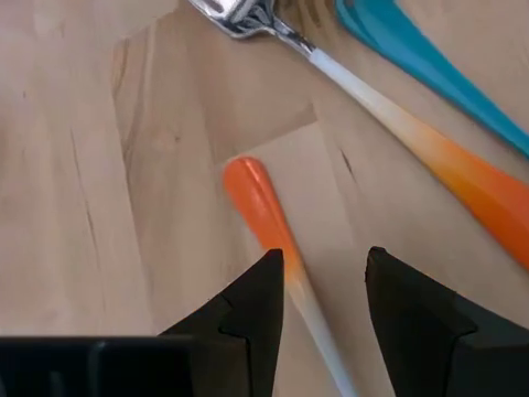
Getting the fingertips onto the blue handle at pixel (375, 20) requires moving 1.7 cm to the right, 7.1 cm up and 4.5 cm forward.
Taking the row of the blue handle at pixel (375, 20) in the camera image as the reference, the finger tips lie below it.
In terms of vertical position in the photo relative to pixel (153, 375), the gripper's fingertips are further up.
